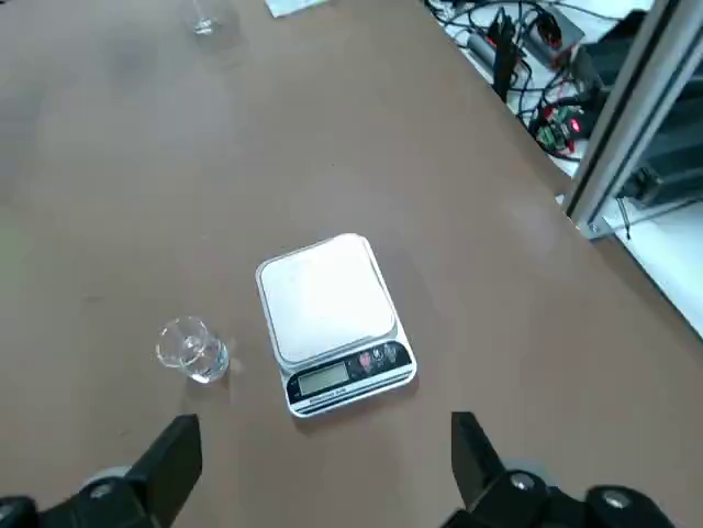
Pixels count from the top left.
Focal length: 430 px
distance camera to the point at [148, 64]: 880 mm
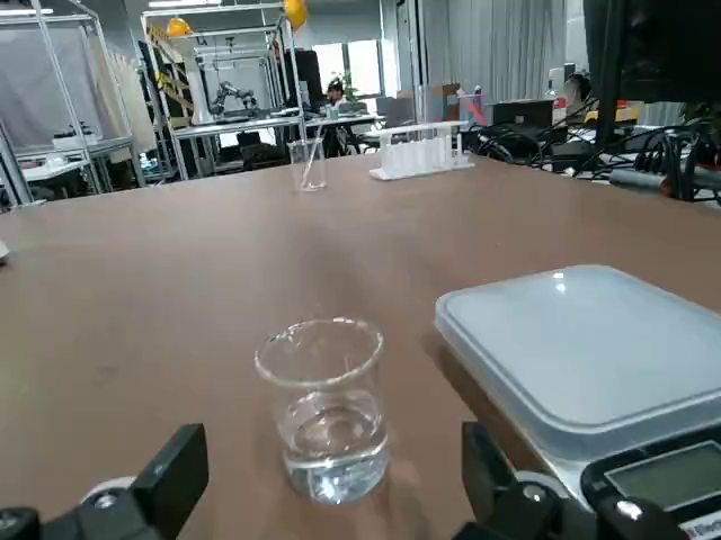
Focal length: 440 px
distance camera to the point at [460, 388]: 269 mm
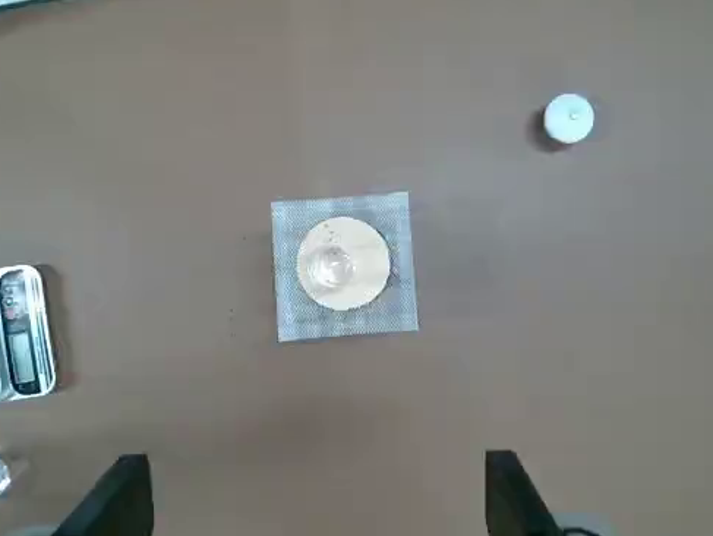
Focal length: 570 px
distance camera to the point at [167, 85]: 643 mm
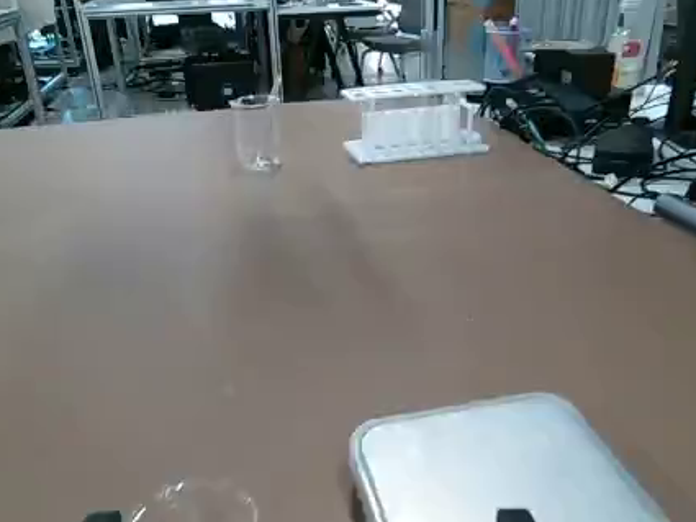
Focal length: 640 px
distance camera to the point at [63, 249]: 725 mm
